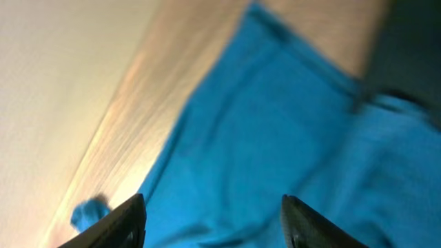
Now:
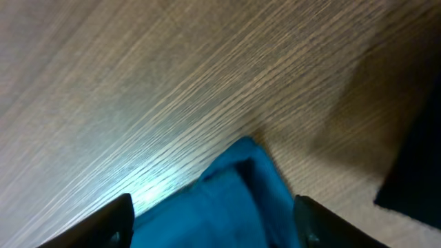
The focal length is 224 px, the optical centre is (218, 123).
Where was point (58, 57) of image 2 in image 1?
[180, 82]
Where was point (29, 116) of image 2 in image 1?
[163, 117]
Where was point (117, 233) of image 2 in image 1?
on the gripper
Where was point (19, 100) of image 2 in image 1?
[157, 109]
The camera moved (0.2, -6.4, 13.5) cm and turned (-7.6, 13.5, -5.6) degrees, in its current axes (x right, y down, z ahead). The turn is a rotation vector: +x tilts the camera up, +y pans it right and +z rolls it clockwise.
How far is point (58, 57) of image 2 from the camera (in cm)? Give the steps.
Match in image 1: (180, 82)
Lens distortion: small
With the camera's turn undone = (180, 82) rotated by (7.6, -13.5, 5.6) degrees = (126, 39)
Disparity in x = 126 - 58 = 68 px
Pixels from centre = 126 - 218 = -92 px
Depth = (focal length · move right - pixels from centre · move ahead) / disparity = (224 · 0.2 - (-92) · 13.5) / 68 = (44.8 - (-1242)) / 68 = 1286.8 / 68 = 18.9 cm
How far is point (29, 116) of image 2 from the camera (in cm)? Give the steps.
Match in image 1: (163, 117)
Lens distortion: small
With the camera's turn undone = (163, 117) rotated by (7.6, -13.5, 5.6) degrees = (104, 76)
Disparity in x = 104 - 29 = 75 px
Pixels from centre = 104 - 218 = -114 px
Depth = (focal length · move right - pixels from centre · move ahead) / disparity = (224 · 0.2 - (-114) · 13.5) / 75 = (44.8 - (-1539)) / 75 = 1583.8 / 75 = 21.1 cm
